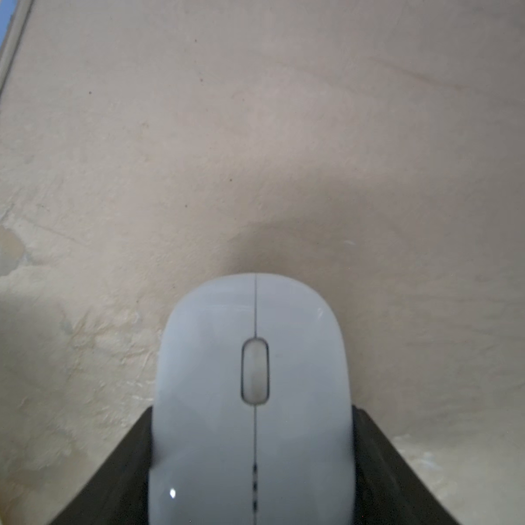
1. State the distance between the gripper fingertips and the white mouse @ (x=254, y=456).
2.0 cm
